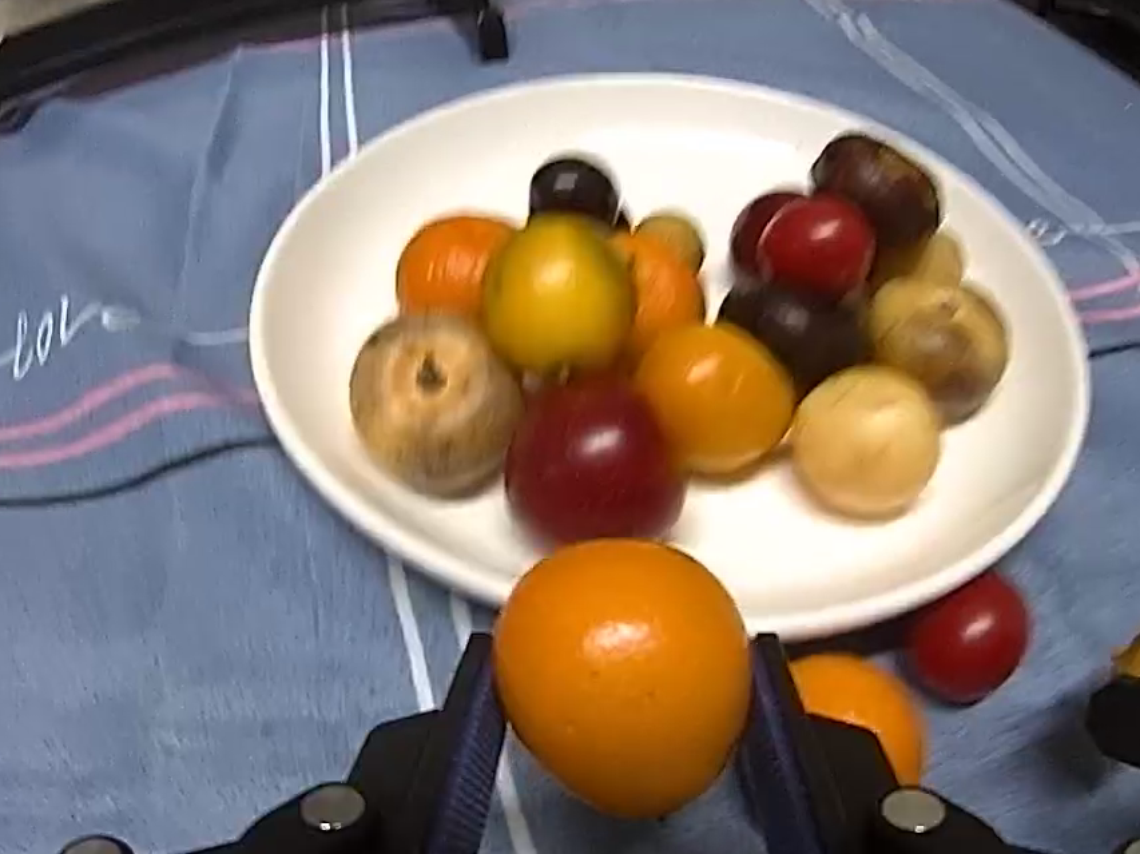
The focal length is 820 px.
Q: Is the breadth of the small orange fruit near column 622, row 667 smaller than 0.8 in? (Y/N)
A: N
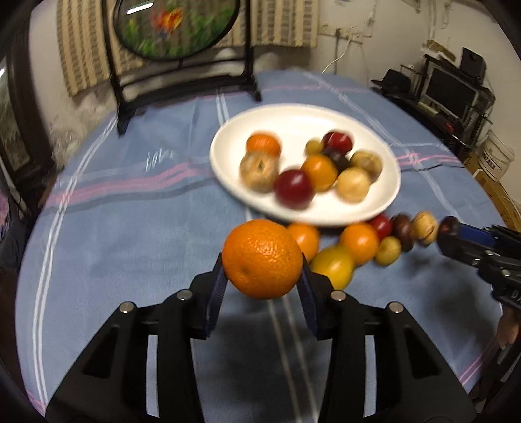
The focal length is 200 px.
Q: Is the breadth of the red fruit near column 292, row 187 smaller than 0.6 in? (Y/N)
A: N
